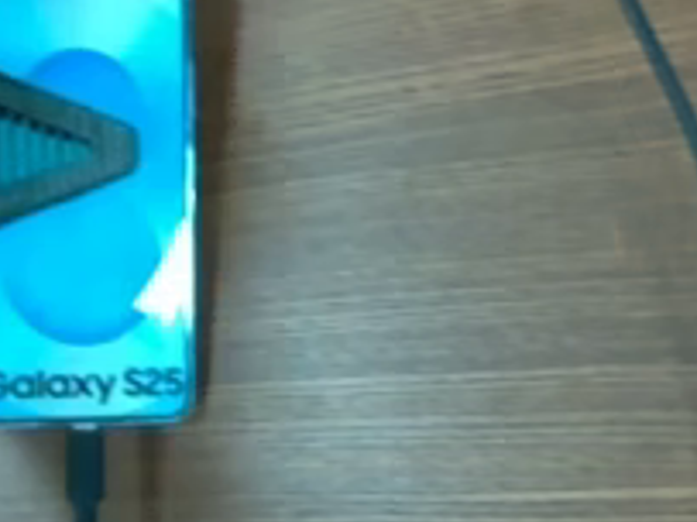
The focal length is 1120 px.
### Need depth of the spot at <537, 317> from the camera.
32.3 cm.

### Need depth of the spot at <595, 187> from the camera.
32.1 cm.

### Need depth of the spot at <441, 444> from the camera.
33.0 cm.

